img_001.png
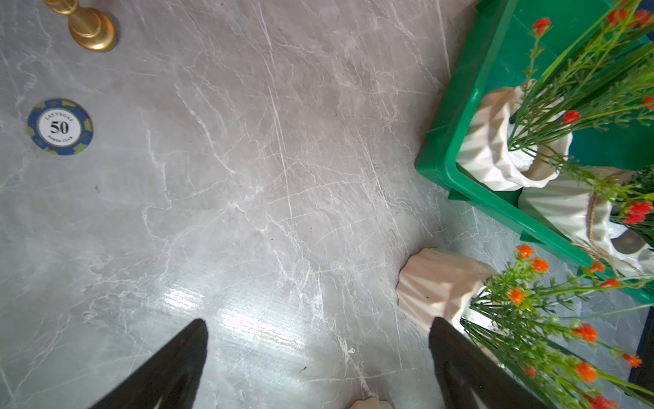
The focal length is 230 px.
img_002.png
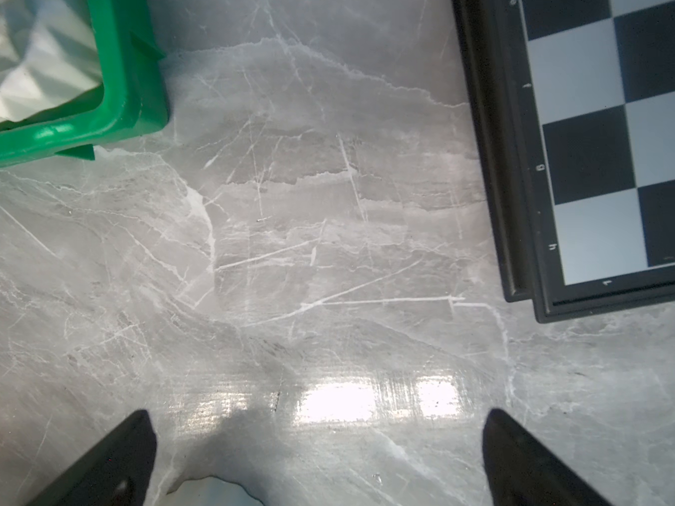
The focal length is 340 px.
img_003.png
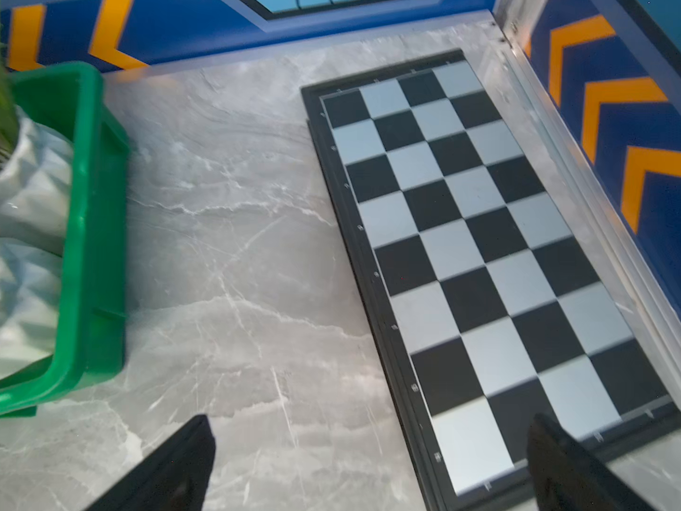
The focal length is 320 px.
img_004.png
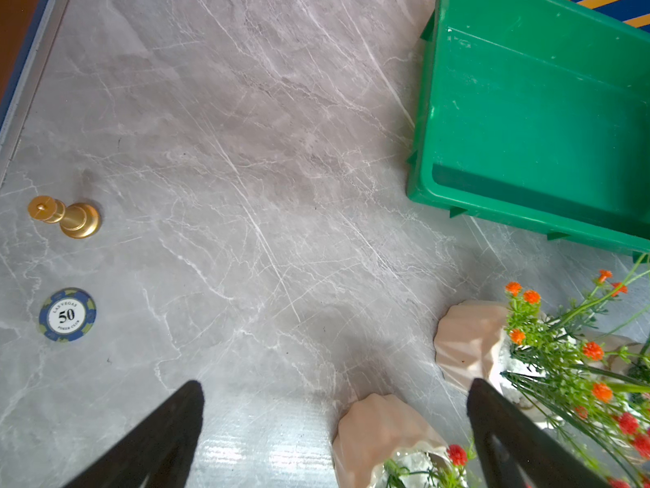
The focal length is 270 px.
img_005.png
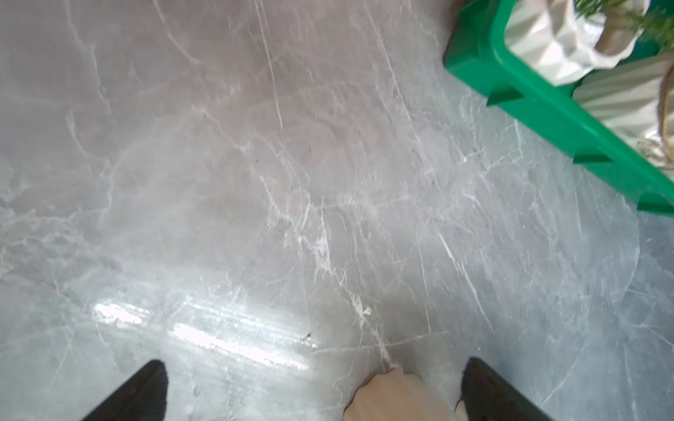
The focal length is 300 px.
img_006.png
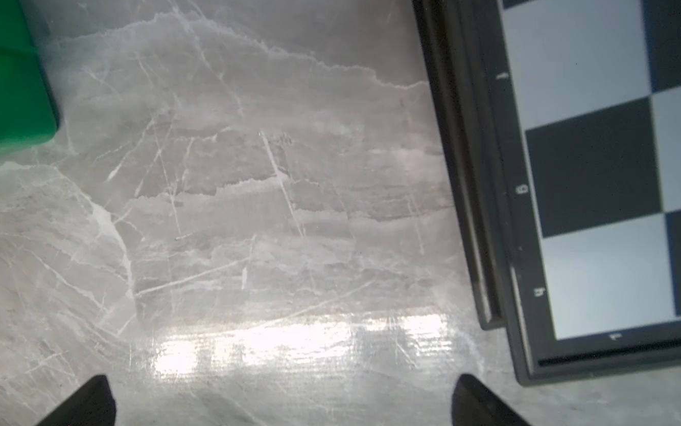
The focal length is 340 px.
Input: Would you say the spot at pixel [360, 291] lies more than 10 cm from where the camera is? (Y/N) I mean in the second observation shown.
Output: Y
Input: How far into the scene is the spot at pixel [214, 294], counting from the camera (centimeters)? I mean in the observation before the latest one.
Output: 21.2 cm
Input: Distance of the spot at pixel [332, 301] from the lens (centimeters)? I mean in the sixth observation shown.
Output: 17.9 cm
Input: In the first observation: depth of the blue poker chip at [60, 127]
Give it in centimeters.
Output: 17.9 cm
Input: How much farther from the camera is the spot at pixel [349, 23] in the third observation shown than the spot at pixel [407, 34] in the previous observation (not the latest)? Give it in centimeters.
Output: 14.0 cm
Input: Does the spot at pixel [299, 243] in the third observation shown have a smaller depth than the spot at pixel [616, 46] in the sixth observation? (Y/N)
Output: N
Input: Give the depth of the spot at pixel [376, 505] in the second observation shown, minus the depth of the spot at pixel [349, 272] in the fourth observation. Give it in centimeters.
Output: -4.8 cm
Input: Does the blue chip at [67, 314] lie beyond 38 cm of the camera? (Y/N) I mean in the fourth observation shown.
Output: N
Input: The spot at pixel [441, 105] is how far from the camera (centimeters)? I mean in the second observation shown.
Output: 19.6 cm
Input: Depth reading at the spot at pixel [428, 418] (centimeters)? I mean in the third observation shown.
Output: 18.4 cm
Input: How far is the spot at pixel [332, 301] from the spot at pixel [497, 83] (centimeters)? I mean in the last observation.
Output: 11.5 cm
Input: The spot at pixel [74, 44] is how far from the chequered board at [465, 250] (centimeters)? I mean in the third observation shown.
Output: 45.1 cm
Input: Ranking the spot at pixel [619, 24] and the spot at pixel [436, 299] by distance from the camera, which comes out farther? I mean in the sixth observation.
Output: The spot at pixel [436, 299]
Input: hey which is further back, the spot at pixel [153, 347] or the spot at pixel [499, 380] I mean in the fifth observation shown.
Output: The spot at pixel [153, 347]
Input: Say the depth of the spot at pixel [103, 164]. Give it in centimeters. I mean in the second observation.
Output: 21.3 cm
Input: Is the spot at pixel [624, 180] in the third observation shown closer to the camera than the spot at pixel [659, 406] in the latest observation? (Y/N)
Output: N
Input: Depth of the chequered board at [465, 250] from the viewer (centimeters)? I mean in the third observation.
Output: 21.9 cm
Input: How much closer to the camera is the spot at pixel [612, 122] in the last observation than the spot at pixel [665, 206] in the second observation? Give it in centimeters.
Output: 3.8 cm
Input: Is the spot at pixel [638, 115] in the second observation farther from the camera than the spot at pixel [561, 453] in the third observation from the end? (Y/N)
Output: Y
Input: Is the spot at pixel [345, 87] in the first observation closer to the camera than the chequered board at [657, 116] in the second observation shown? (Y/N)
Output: N
